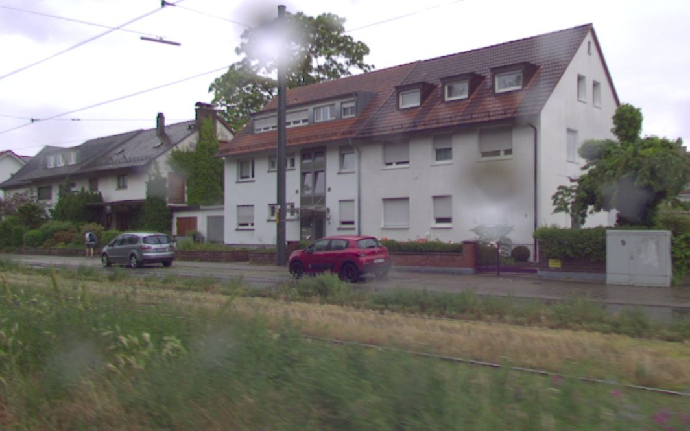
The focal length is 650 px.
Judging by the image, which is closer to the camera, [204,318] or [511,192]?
[204,318]

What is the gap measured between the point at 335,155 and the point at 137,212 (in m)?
20.4

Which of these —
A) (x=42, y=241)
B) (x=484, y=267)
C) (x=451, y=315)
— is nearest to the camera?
(x=451, y=315)

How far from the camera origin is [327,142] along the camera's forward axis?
3406 cm

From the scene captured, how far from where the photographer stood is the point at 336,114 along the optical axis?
35697 mm

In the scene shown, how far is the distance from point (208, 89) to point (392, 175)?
3821 cm

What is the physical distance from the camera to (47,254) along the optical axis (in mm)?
47187

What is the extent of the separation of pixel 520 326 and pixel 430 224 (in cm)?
1909

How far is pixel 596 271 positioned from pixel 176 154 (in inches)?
1431

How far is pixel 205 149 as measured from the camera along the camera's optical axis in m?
49.9

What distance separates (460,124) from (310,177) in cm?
1131

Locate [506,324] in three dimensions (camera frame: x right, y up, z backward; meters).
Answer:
(2.82, -1.85, -11.14)

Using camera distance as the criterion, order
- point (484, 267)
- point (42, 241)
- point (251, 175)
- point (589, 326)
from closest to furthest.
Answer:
point (589, 326), point (484, 267), point (251, 175), point (42, 241)

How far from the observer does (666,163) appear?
17882 mm

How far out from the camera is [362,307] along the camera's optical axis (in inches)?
533

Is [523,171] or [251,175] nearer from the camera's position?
[523,171]

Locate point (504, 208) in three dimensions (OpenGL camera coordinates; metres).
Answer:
(6.81, 0.29, -27.24)

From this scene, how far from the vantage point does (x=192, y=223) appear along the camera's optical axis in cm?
4639

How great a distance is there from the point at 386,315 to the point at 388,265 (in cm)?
950

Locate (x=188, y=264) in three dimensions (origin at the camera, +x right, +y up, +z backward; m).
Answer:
(-8.23, -2.55, -34.82)

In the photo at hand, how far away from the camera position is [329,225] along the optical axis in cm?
3461

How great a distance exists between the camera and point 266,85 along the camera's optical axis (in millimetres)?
62312

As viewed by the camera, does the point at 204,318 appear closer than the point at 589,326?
No
